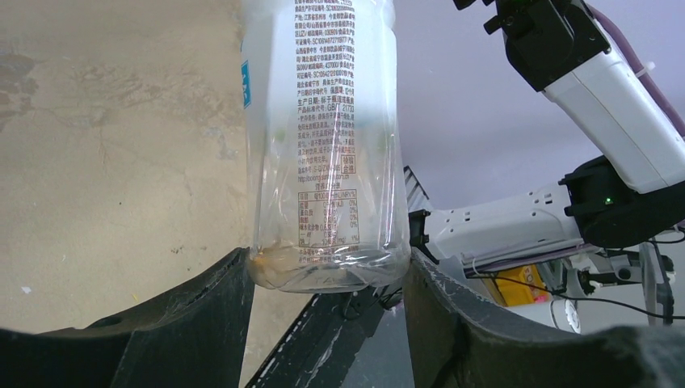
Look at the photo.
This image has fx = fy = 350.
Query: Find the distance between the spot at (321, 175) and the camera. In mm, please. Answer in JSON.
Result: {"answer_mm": 117}
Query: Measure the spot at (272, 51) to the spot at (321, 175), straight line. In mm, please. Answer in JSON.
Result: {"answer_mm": 48}
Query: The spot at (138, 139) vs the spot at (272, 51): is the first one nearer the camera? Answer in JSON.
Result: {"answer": false}
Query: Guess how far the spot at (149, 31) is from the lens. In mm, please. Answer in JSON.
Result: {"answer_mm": 485}
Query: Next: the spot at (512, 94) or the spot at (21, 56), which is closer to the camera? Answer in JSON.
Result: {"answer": "spot at (21, 56)"}
